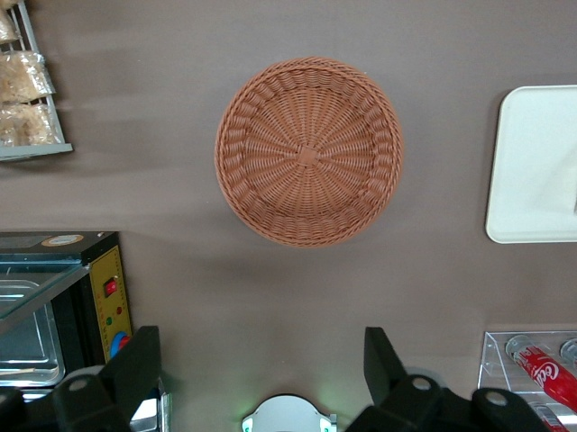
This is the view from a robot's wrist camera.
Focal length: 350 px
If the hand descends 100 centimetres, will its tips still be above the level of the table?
No
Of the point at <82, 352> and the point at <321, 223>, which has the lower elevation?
The point at <321, 223>
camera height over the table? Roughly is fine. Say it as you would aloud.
Sixty-one centimetres
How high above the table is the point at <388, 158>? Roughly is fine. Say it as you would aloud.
Four centimetres
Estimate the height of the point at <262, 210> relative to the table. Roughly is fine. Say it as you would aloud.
Three centimetres
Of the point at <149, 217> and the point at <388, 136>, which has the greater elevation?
The point at <388, 136>
